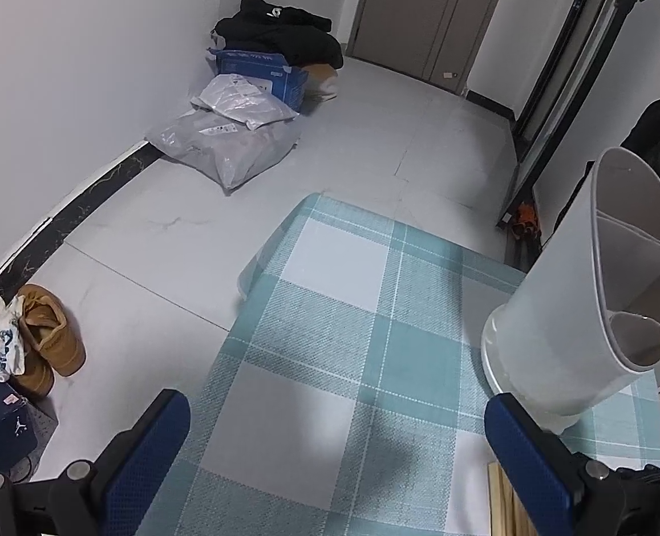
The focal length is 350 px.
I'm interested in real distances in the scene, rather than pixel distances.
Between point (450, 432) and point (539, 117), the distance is 2.039 metres.
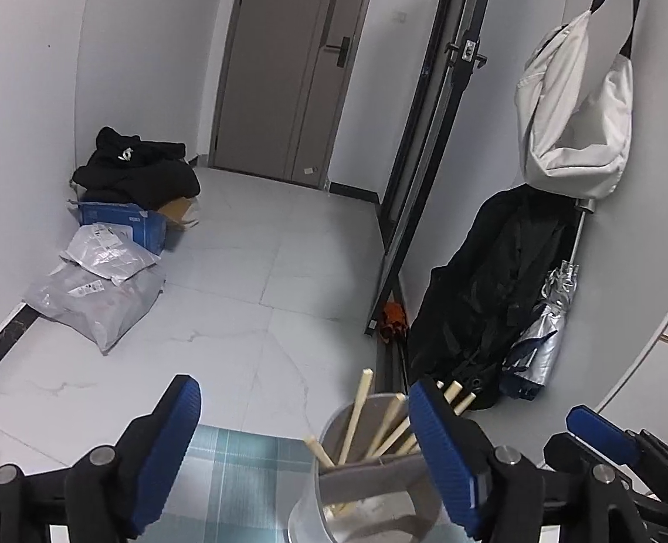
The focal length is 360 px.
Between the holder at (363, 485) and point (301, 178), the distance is 2.413 metres.
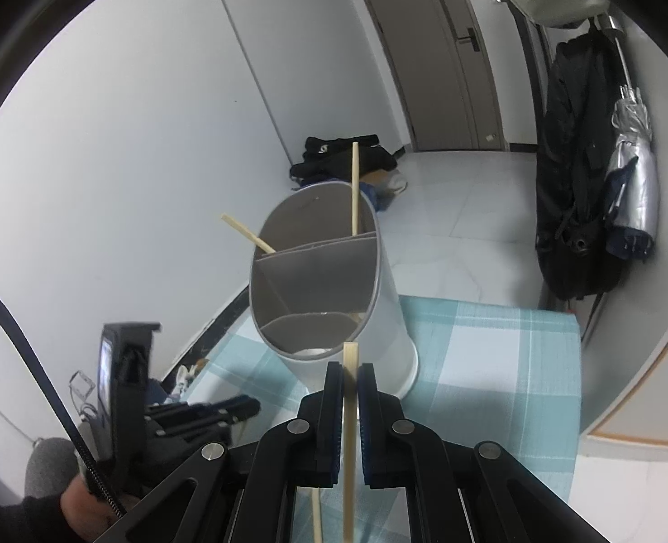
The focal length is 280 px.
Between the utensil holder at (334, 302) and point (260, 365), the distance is 0.164 metres.
